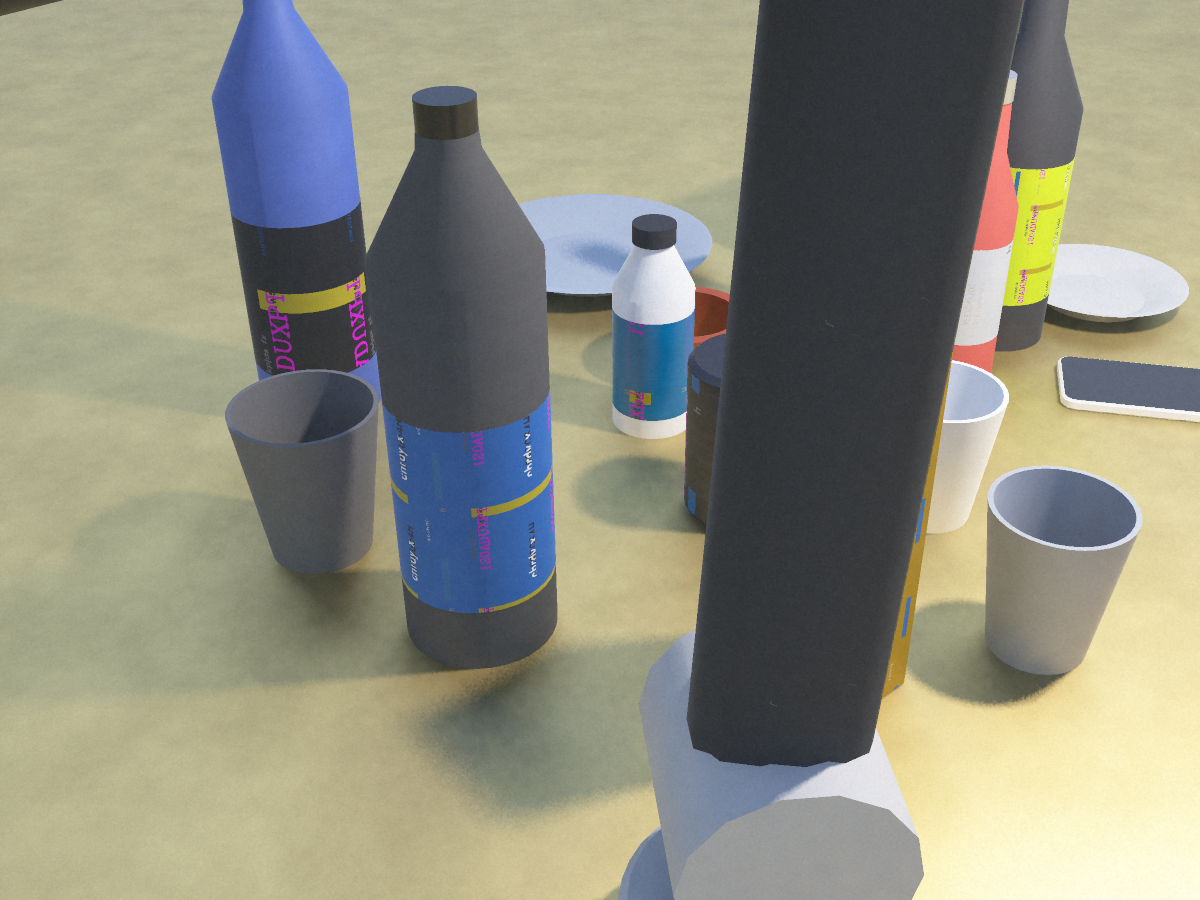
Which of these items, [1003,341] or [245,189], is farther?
[1003,341]

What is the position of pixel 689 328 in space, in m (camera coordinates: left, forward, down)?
(-0.061, 0.921, -0.083)

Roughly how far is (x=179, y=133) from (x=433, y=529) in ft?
3.208

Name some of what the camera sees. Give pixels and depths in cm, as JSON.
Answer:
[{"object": "cup", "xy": [1049, 579], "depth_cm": 69.8}]

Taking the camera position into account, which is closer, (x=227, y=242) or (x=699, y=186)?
(x=227, y=242)

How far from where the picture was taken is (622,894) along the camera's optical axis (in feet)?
1.900

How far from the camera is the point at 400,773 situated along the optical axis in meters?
0.684

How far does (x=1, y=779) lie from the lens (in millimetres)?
684

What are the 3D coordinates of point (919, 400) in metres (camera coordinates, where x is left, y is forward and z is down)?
(-0.097, 0.409, -0.015)

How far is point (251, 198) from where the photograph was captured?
2.887 ft

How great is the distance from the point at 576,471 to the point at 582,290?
0.903 ft

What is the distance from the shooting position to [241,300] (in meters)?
1.148

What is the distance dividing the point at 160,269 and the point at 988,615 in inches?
31.54

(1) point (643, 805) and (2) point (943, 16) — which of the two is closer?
(2) point (943, 16)

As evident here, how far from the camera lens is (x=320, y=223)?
0.892m

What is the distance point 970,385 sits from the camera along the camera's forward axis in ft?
2.811

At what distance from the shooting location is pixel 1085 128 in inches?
58.80

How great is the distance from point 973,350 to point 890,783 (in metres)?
0.550
